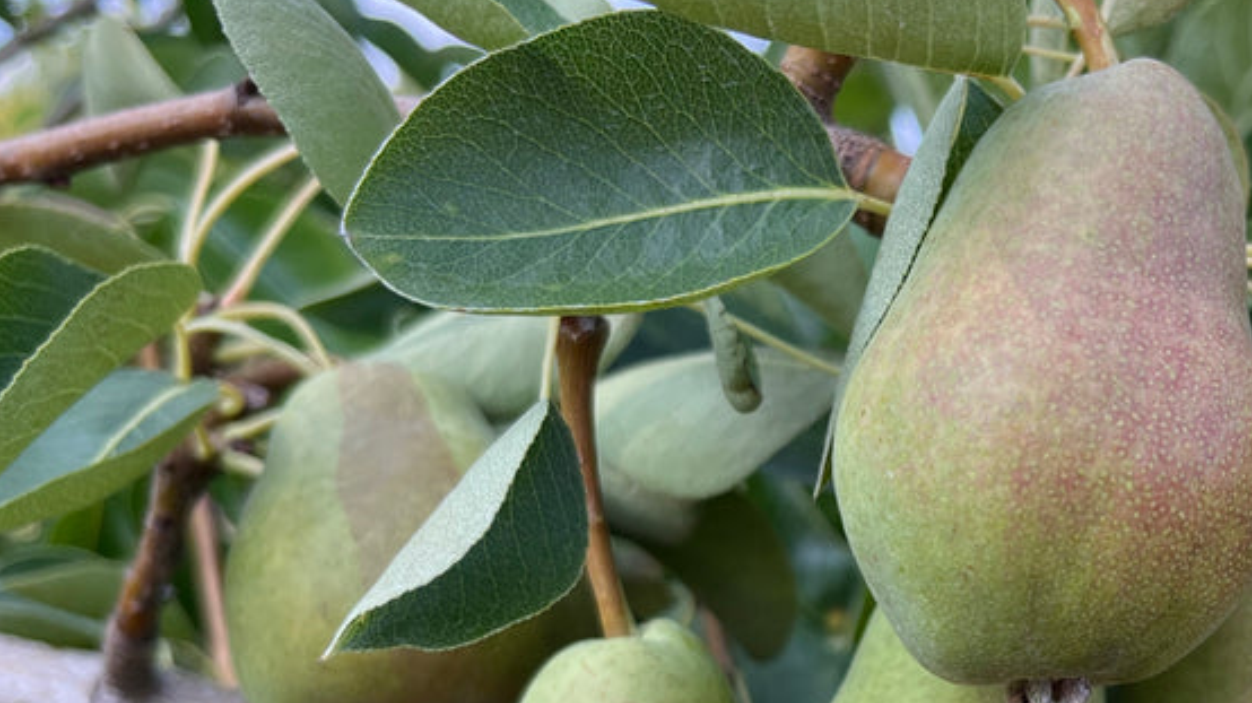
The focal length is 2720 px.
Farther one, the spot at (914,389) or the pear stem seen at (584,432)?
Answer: the pear stem seen at (584,432)
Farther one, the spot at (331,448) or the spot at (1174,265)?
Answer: the spot at (331,448)
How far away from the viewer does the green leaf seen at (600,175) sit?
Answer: 374 mm
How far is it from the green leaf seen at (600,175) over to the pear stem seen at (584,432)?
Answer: 57 mm
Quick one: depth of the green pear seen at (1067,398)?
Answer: 349 mm
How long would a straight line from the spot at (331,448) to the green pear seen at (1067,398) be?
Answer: 163 mm
